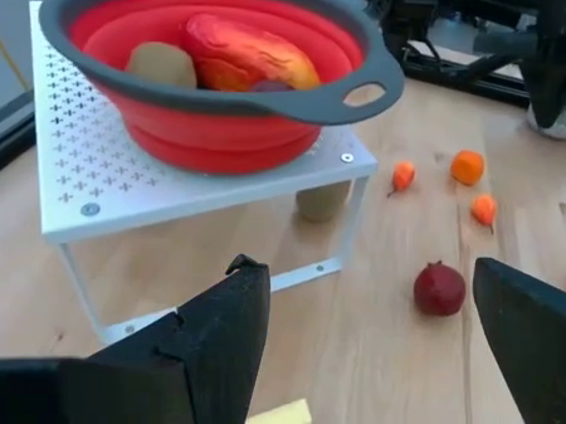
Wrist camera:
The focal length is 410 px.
fingertips to the dark red ball-shaped toy fruit at (439, 286) along approach axis: 216 millimetres.
sideways move to the dark red ball-shaped toy fruit at (439, 286): Right: 84 millimetres.
Own-frame vertical fingertip shift toward the dark red ball-shaped toy fruit at (439, 286): Down.
